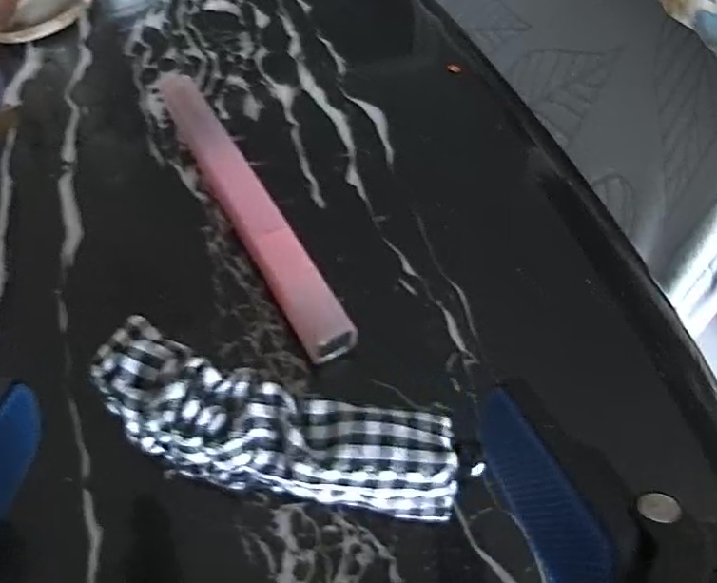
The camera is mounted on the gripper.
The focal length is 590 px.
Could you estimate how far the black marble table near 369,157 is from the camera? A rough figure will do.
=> About 0.21 m.
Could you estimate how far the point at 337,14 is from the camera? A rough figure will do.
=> About 0.26 m.
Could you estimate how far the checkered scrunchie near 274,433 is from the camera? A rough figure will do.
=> About 0.13 m.
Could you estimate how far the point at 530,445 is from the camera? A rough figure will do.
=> About 0.10 m.
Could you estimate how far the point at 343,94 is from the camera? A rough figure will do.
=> About 0.23 m.
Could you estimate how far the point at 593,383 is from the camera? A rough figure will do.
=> About 0.16 m.
